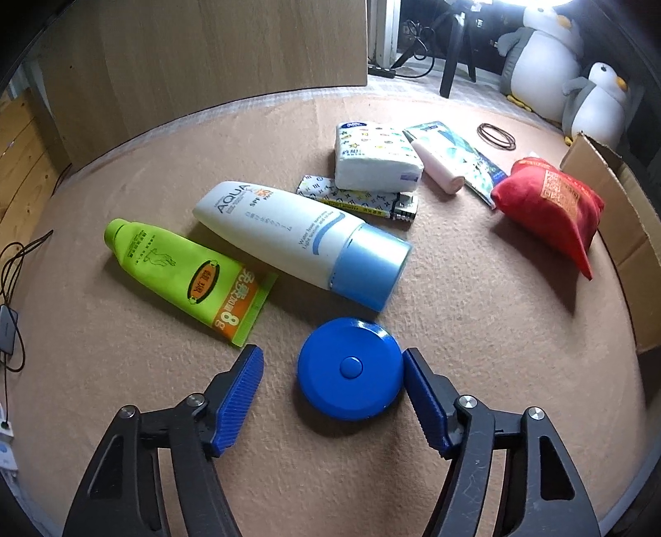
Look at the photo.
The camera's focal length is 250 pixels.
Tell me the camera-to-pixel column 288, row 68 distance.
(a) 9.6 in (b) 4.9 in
a

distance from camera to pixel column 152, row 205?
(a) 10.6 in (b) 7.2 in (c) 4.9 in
b

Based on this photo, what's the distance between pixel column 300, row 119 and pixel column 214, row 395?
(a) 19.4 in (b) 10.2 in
b

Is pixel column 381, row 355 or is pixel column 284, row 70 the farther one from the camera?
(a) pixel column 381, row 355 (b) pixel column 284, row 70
b

